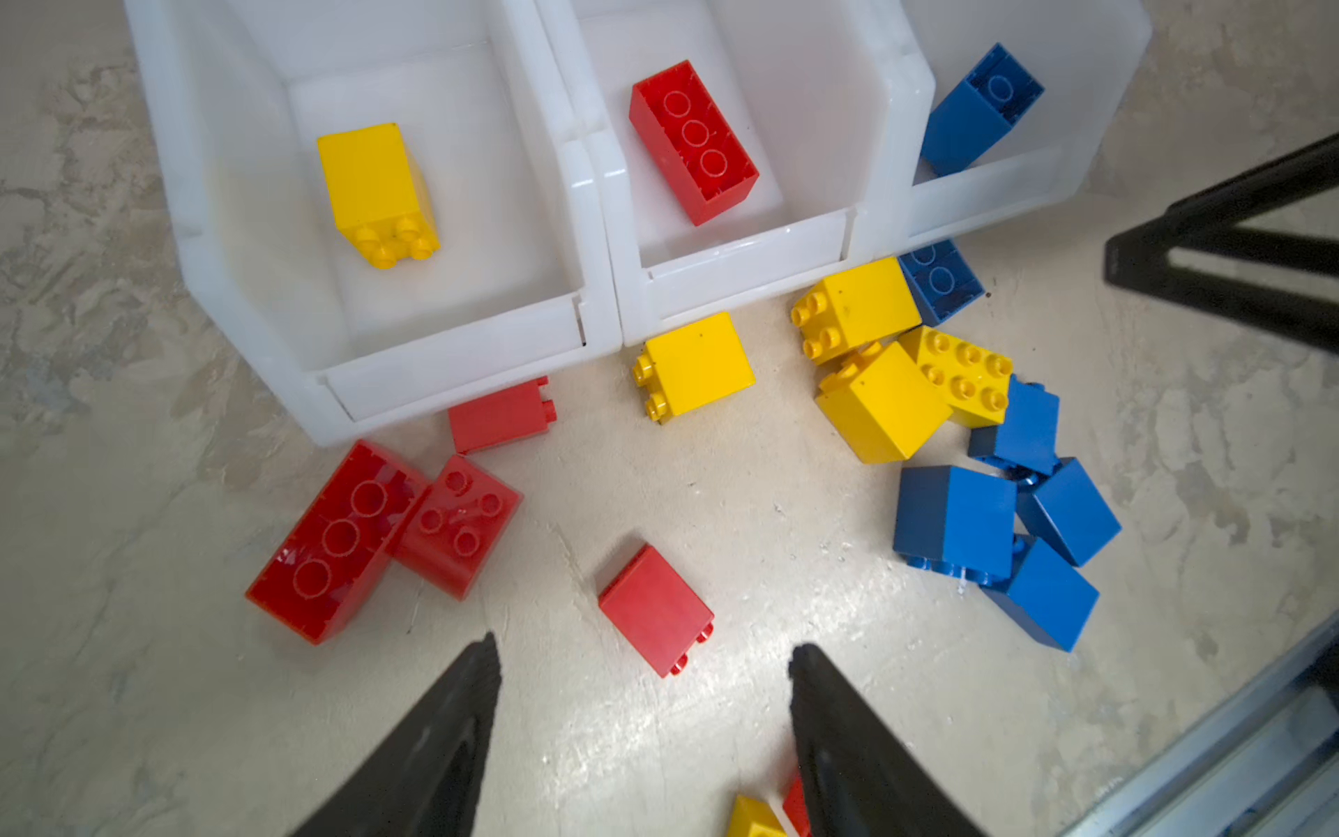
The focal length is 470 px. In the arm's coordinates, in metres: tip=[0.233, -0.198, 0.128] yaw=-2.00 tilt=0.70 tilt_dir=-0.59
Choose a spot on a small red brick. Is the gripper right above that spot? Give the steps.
Small red brick: at (651, 604)
Spot straight below the gripper: (621, 598)
Error right in the image ≈ 0.011 m
Error up in the image ≈ -0.003 m
Image right, in the arm's axes = (cos(yaw), sin(yaw)) = (cos(-2.00), sin(-2.00)) = (-0.416, -0.909)
Image up, in the arm's axes = (-sin(yaw), cos(yaw)) = (0.909, -0.416)
Move = error right × image right + error up × image up = 0.011 × (-0.416, -0.909) + (-0.003) × (0.909, -0.416) = (-0.007, -0.009) m
Goal = tip + move = (0.233, -0.198) + (-0.007, -0.009) = (0.226, -0.207) m
Distance to move = √((-0.007)² + (-0.009)²) = 0.011 m
Lined up (within 0.02 m)? 0.011 < 0.02, so yes
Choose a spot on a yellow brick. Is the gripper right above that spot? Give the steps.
Yellow brick: at (376, 192)
Spot straight below the gripper: (621, 598)
Error right in the image ≈ -0.099 m
Error up in the image ≈ 0.146 m
Image right, in the arm's axes = (cos(yaw), sin(yaw)) = (cos(-2.00), sin(-2.00)) = (-0.416, -0.909)
Image up, in the arm's axes = (-sin(yaw), cos(yaw)) = (0.909, -0.416)
Move = error right × image right + error up × image up = -0.099 × (-0.416, -0.909) + 0.146 × (0.909, -0.416) = (0.174, 0.029) m
Goal = tip + move = (0.233, -0.198) + (0.174, 0.029) = (0.407, -0.169) m
Distance to move = √(0.174² + 0.029²) = 0.176 m
Lined up (within 0.02 m)? 0.176 ≥ 0.02, so no
